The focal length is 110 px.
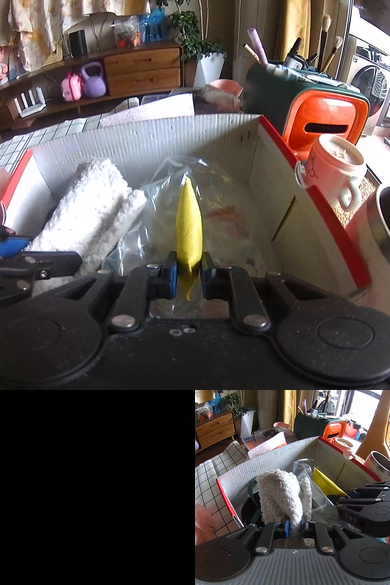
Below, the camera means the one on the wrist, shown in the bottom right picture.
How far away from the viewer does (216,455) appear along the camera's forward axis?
1.110 m

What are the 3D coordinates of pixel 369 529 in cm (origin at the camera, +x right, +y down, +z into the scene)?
(7.6, 4.1, 8.5)

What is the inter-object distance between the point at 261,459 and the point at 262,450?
0.163ft

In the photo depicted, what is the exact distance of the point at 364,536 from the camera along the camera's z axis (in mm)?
61

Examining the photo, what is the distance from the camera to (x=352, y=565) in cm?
3.9

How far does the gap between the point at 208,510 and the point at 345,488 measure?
0.371 m

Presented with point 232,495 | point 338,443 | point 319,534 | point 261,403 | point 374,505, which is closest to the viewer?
point 319,534

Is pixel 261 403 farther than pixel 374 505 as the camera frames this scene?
Yes

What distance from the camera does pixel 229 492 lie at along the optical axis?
0.641ft

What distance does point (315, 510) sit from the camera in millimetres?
162

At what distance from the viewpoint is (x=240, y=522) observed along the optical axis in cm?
13.1

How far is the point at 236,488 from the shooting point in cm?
20.6

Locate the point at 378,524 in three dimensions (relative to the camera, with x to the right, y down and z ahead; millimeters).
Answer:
(79, 34, 76)

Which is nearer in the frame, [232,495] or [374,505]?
[374,505]

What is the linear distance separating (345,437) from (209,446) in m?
2.373

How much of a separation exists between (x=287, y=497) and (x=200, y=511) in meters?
0.195

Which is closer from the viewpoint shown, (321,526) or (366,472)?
(321,526)

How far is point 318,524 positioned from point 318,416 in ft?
1.125

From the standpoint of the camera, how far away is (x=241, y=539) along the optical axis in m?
0.063

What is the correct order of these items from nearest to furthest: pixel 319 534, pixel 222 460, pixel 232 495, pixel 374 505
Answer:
pixel 319 534 < pixel 374 505 < pixel 232 495 < pixel 222 460

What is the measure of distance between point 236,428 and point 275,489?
1.507m

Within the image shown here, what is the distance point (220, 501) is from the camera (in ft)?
0.809

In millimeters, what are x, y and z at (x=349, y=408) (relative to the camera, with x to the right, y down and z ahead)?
(1310, -1856, 1859)
